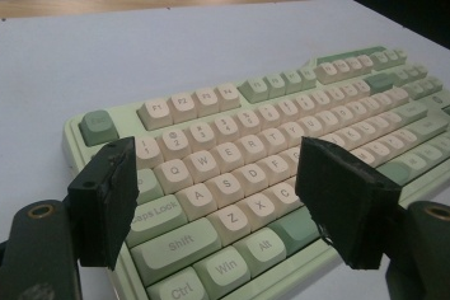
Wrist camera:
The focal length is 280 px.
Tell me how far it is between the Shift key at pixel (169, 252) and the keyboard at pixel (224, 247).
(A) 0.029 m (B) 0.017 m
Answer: A
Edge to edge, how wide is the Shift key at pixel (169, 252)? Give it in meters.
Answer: 0.016 m
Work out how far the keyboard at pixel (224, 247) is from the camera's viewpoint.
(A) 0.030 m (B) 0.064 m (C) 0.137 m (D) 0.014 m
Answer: C
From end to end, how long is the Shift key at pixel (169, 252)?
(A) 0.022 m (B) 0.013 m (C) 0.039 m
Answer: C
